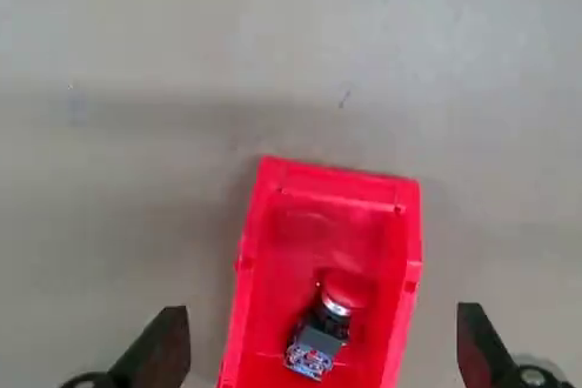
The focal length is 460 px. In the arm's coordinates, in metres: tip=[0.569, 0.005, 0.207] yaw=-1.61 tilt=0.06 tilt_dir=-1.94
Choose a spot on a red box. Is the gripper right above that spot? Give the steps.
Red box: pixel (315, 219)
Going straight down, the gripper lands at: (328, 195)
Error right in the picture ≈ -0.010 m
Error up in the picture ≈ -0.023 m
Picture right, in the arm's axes = (cos(yaw), sin(yaw)) = (cos(-1.61), sin(-1.61)) = (-0.039, -0.999)
Picture up, in the arm's axes = (-sin(yaw), cos(yaw)) = (0.999, -0.039)
Move = error right · picture right + error up · picture up = -0.010 · (-0.039, -0.999) + (-0.023) · (0.999, -0.039) = (-0.023, 0.011) m
Target = tip + move = (0.569, 0.005) + (-0.023, 0.011) = (0.546, 0.016) m
Distance to move = √((-0.023)² + 0.011²) = 0.025 m
Lined up (within 0.02 m)? 0.025 ≥ 0.02, so no
